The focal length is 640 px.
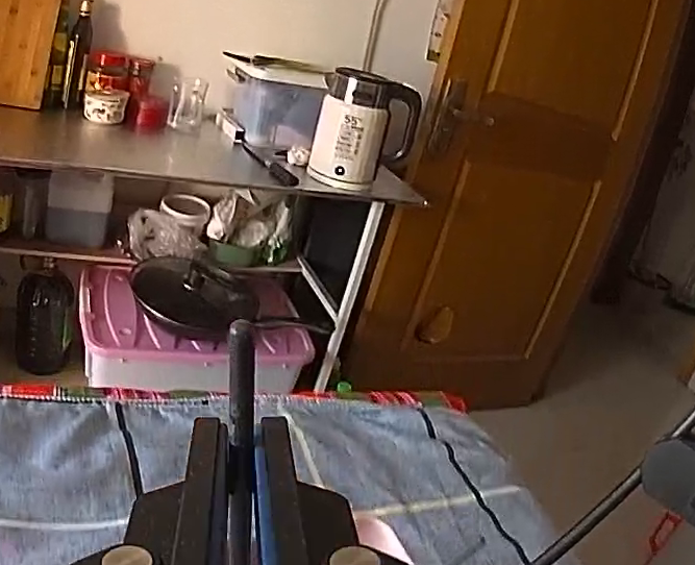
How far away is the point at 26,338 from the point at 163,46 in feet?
2.80

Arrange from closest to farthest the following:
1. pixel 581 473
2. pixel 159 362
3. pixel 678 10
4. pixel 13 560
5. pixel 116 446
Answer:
1. pixel 13 560
2. pixel 116 446
3. pixel 159 362
4. pixel 678 10
5. pixel 581 473

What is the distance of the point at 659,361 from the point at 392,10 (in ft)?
7.36

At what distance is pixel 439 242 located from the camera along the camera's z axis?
5.472ft

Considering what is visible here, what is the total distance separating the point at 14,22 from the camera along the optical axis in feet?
4.08

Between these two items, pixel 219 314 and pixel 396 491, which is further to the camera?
pixel 219 314

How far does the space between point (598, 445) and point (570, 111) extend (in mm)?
1181

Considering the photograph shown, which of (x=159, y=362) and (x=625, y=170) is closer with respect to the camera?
(x=159, y=362)

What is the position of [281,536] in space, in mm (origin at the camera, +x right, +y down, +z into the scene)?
(-8, 36, 86)

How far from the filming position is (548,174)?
5.612 ft

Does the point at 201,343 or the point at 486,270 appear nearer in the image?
the point at 201,343

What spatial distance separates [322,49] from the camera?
5.441 feet

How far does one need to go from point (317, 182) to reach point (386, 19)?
2.188 feet

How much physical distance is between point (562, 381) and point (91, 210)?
1.89 meters

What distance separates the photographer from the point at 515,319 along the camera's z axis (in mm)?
1953

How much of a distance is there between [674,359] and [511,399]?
57.23 inches

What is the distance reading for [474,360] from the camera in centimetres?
196.0

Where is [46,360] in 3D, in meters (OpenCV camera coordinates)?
(-0.798, 0.213, 1.571)

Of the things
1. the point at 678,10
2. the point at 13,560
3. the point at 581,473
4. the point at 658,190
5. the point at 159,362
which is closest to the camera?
the point at 13,560

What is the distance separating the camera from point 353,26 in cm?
166.4

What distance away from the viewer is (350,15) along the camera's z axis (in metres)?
1.64

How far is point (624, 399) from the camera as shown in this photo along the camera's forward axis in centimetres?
248.4

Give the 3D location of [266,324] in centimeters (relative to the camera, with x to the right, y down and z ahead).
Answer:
(-17.8, 9.3, 140.4)
